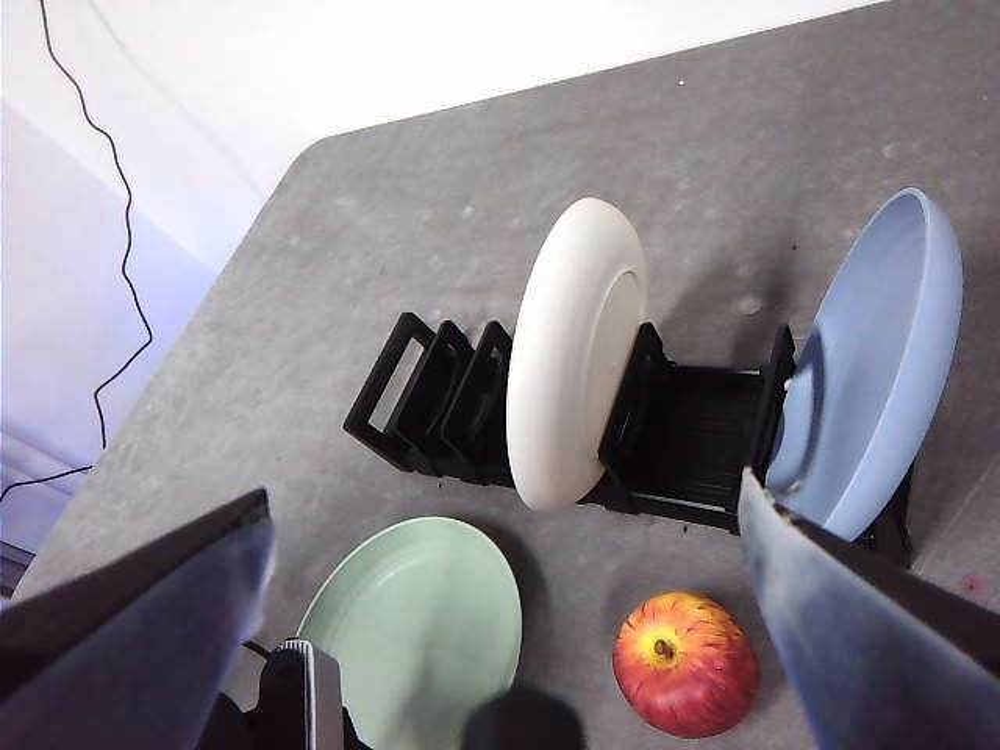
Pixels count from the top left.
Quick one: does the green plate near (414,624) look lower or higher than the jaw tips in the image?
Lower
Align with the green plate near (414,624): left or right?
Left
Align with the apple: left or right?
Right
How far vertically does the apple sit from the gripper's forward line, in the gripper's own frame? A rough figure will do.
Down 20cm
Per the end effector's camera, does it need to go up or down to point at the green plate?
Down
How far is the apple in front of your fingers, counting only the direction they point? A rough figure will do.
Roughly 17cm
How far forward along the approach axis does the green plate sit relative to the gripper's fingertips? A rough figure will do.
Roughly 31cm
